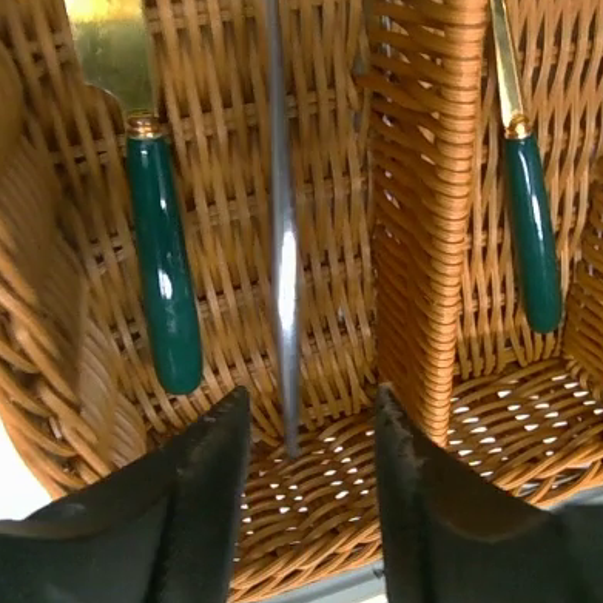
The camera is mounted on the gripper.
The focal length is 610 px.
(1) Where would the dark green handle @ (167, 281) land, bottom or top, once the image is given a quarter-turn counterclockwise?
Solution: bottom
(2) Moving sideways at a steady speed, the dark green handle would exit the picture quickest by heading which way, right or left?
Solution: left
